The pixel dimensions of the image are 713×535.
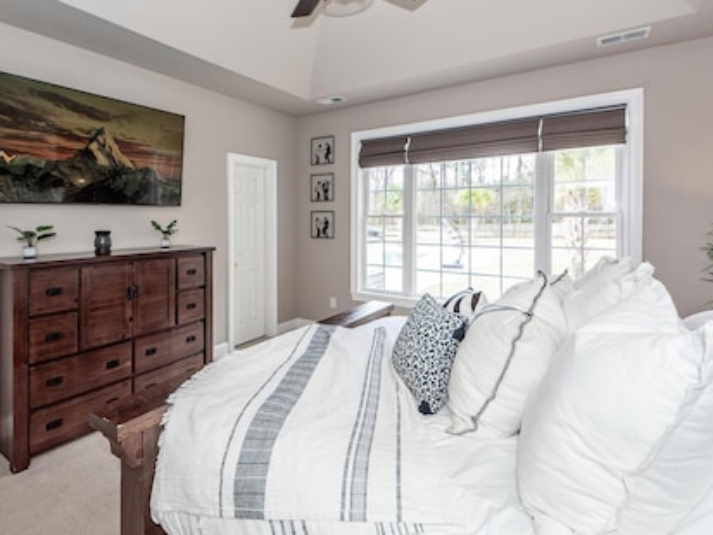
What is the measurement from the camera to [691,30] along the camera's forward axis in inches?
121

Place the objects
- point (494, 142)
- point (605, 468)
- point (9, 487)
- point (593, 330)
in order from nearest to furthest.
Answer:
point (605, 468) → point (593, 330) → point (9, 487) → point (494, 142)

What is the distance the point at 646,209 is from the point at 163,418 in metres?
3.63

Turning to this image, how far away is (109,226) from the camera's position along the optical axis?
3129 millimetres

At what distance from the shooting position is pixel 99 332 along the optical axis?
2615 millimetres

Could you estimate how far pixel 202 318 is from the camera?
136 inches

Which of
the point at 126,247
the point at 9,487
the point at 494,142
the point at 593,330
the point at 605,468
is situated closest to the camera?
the point at 605,468

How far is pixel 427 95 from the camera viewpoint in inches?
165

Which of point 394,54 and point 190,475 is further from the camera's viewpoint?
point 394,54

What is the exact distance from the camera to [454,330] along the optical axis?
5.52ft

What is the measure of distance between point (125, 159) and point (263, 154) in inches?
66.1

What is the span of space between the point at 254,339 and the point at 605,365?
4.17 metres

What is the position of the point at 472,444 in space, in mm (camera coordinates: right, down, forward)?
(318, 505, 1379)

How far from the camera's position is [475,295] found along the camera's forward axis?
211 cm

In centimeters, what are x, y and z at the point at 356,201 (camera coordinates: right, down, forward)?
(-4, -75, 475)

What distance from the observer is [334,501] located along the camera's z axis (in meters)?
1.07

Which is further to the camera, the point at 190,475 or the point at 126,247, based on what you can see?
the point at 126,247

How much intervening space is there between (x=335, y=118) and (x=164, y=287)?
2.73 meters

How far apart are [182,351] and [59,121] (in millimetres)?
1900

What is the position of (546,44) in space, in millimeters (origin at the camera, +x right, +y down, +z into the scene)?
(1316, -1605, 3156)

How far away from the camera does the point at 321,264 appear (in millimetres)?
5022

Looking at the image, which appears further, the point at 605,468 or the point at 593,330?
the point at 593,330

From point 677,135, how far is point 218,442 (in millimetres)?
3717
